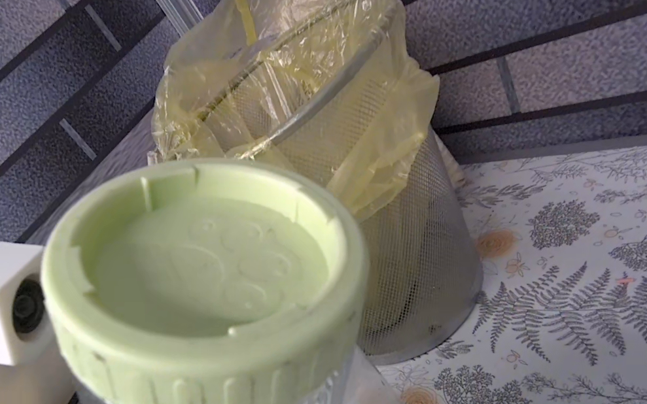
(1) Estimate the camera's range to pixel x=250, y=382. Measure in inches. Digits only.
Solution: 3.3
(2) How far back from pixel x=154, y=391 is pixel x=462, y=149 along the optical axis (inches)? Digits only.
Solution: 24.5
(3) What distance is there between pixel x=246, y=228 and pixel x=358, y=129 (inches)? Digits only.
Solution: 8.5
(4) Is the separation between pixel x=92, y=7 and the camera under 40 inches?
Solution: Yes.
